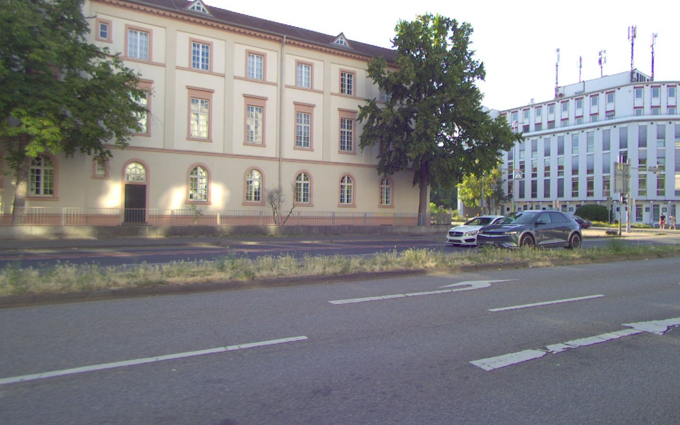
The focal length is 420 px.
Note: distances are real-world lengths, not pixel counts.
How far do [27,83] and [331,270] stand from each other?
16.9 meters

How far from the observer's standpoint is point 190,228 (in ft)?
70.6

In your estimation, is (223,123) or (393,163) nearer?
(223,123)

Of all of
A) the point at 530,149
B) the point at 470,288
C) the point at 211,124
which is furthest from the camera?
the point at 530,149

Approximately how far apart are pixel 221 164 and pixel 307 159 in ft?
19.9

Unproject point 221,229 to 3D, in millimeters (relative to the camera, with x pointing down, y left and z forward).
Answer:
(859, 6347, 22278)

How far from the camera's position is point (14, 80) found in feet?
53.4

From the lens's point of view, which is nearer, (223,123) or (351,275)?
(351,275)

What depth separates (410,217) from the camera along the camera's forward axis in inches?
1333

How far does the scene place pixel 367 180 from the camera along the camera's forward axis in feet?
104

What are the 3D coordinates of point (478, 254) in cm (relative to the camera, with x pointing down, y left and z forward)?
(111, -375, 1137)

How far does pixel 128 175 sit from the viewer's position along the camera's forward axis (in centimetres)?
2401

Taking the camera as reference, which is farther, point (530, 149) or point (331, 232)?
point (530, 149)

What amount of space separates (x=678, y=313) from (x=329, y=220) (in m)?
24.7

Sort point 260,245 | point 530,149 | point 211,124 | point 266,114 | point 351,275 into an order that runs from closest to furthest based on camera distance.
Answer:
point 351,275
point 260,245
point 211,124
point 266,114
point 530,149

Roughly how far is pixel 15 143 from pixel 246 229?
12203mm

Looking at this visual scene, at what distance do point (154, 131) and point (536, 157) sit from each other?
231ft

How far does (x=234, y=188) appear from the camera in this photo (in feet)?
88.0

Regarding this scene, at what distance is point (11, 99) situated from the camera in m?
16.8

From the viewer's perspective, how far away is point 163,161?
24686 millimetres

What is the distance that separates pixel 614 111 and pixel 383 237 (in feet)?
206

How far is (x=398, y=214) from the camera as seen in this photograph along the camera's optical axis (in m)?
33.2

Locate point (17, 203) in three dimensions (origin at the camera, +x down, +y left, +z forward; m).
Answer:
(-0.42, 14.79, 18.92)
